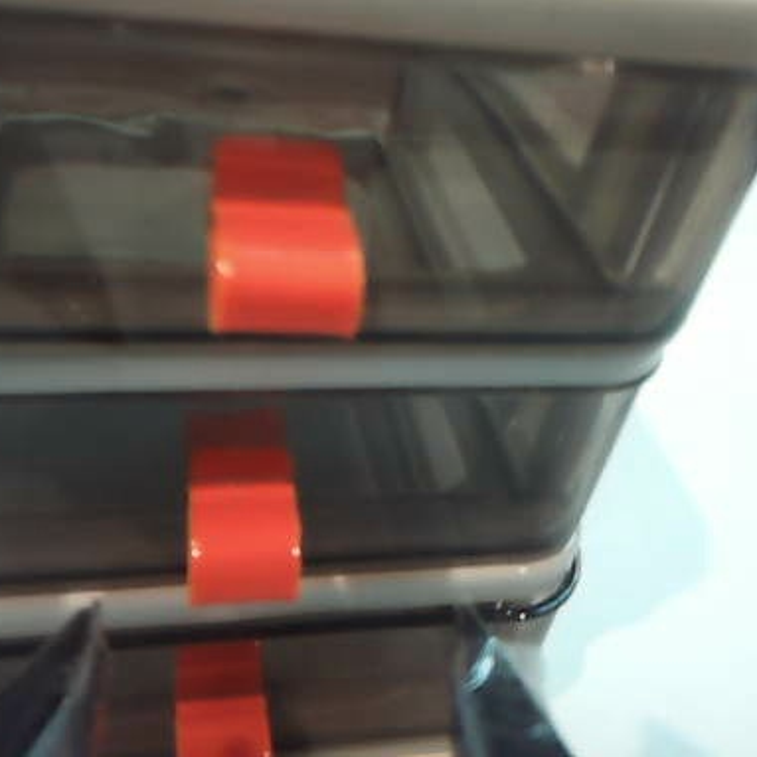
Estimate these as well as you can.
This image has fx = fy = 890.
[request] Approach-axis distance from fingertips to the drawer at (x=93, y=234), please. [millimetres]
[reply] 31
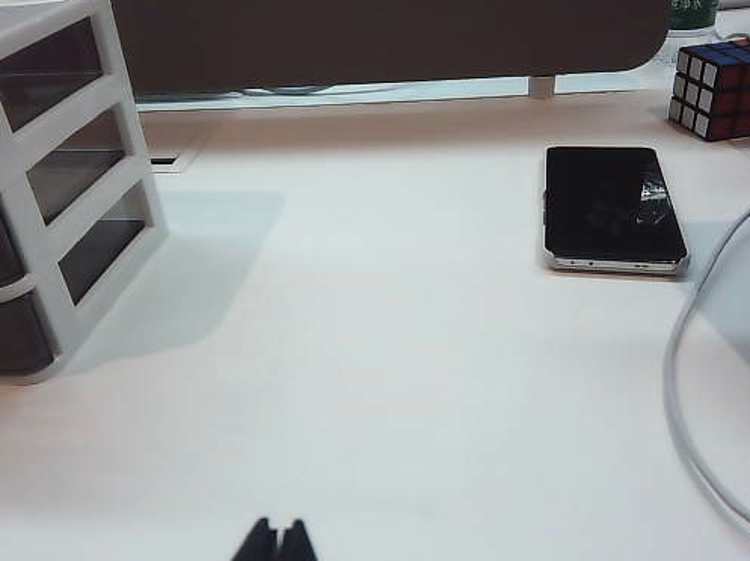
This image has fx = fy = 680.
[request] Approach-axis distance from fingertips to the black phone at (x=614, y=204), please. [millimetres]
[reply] 338
